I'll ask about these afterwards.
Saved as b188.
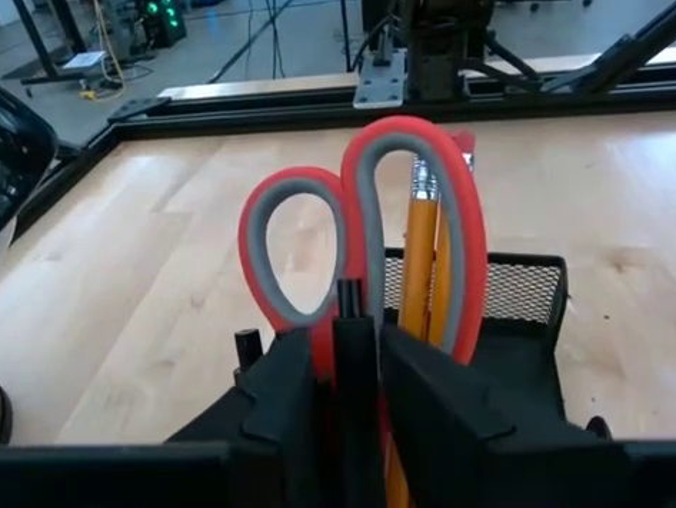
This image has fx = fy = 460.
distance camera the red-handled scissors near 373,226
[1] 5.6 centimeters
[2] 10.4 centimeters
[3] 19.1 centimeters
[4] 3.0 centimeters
2

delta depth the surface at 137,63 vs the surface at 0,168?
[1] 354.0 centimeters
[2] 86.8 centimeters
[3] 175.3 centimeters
1

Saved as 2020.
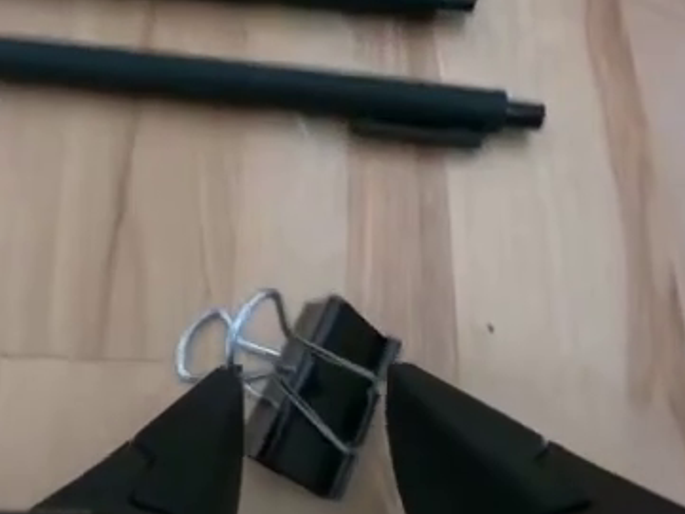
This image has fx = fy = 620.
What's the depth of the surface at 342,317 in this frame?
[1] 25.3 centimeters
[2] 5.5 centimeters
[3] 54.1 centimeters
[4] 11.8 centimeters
4

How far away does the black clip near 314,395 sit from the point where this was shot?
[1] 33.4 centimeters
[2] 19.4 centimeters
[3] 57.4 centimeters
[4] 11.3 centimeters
4

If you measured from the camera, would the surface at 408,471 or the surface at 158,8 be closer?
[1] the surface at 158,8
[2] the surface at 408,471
2

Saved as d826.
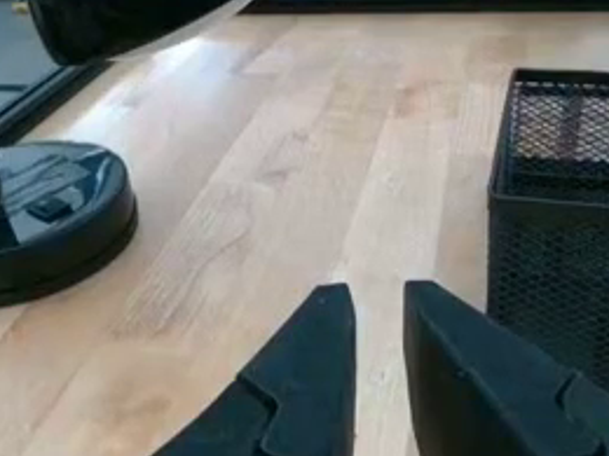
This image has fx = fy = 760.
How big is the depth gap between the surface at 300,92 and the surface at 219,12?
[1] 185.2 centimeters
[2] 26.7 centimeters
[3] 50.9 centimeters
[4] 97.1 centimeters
2

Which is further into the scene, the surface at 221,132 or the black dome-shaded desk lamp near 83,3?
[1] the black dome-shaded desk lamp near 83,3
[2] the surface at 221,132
2

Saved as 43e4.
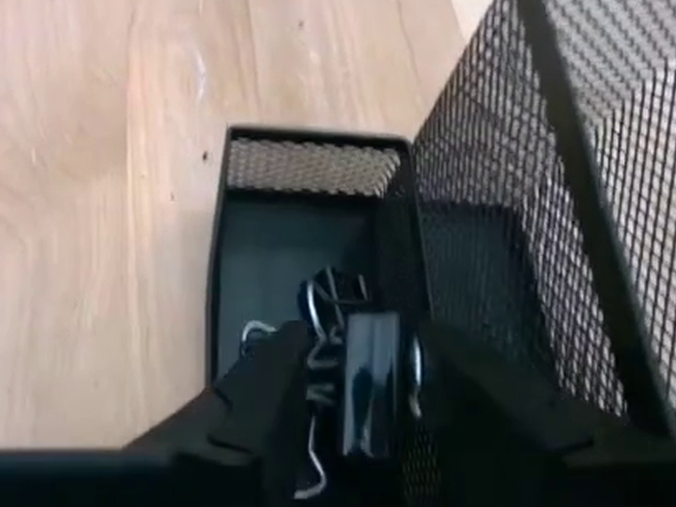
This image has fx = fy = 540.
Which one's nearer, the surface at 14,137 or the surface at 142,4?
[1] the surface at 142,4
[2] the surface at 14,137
2

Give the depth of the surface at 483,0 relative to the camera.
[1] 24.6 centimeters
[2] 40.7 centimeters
1

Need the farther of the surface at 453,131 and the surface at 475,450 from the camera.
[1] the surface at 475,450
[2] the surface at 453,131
2

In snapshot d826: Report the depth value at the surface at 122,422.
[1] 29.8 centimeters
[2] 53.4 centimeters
1

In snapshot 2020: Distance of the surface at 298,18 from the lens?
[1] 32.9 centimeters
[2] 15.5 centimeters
2

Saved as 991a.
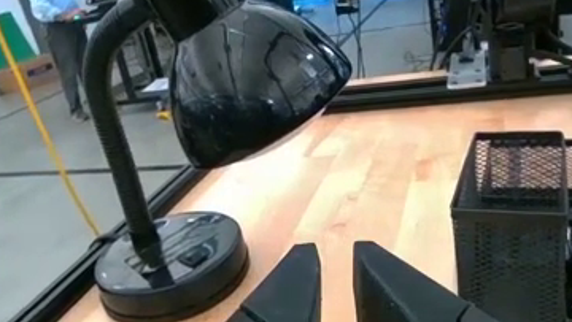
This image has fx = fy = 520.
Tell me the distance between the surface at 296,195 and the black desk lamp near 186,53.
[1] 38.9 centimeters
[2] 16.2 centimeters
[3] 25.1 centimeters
3

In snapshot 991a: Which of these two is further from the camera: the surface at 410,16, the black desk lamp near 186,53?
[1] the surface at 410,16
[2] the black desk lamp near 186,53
1

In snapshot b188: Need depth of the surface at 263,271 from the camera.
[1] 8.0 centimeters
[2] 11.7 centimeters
2

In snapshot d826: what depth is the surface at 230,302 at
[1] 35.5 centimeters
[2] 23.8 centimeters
1

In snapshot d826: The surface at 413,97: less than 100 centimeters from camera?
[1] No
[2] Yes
2

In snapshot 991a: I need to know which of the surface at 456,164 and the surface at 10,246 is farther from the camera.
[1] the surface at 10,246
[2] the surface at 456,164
1

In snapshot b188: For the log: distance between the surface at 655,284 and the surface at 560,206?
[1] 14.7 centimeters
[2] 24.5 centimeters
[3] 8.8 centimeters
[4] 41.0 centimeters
3

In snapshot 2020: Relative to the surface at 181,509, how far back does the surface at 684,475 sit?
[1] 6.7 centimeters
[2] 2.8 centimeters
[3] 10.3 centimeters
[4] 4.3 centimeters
1

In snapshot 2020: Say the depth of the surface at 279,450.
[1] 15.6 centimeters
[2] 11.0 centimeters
2

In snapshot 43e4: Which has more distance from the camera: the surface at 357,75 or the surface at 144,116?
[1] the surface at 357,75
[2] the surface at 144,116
1

